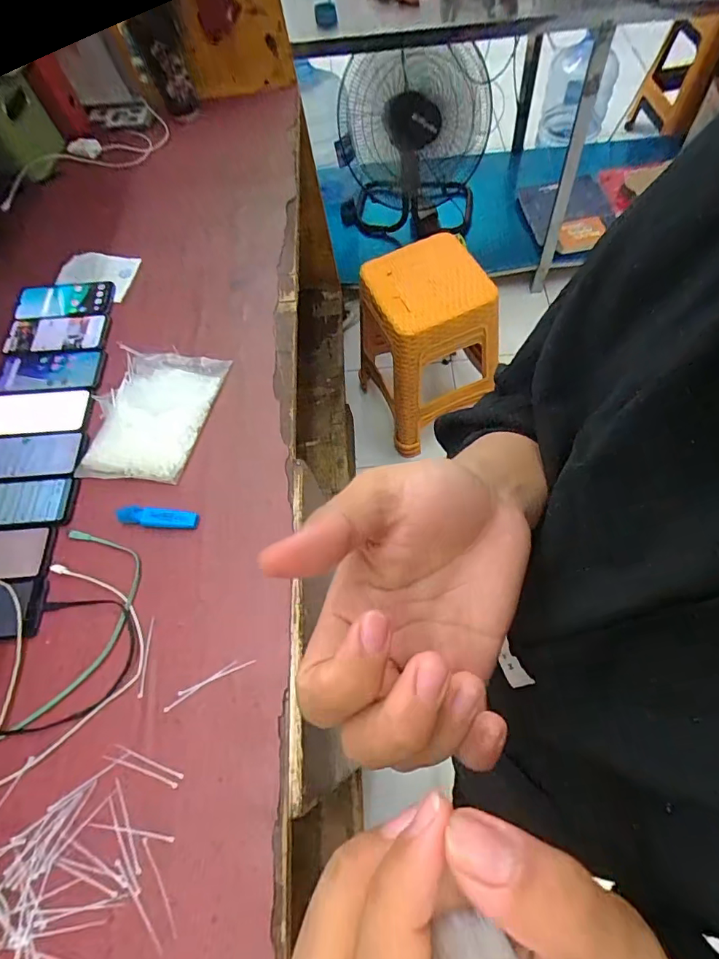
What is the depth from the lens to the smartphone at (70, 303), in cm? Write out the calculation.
Opposite edges: (16, 304), (114, 297)
Physical span across the view ≈ 17.7 cm
Span in the image = sqrt((114 - 16)^2 + (304 - 297)^2) = 98 px
Focal length ≈ 480 px
Depth = focal length * physical span / span in the image = 480 * 17.7 / 98 = 86.7 cm
